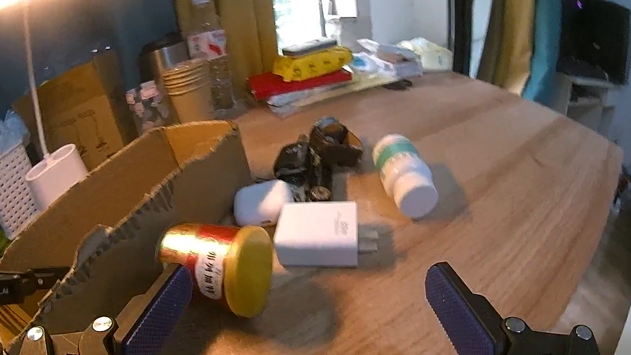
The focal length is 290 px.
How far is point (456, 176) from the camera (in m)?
0.263
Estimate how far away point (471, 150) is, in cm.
29.6
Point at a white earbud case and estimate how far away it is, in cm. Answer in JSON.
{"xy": [262, 202], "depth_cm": 23.6}
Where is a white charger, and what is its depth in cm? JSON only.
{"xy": [320, 234], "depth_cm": 18.9}
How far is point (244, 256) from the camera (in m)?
0.149
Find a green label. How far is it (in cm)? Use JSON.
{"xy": [397, 150], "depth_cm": 23.7}
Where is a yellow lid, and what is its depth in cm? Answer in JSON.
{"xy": [251, 272], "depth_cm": 15.4}
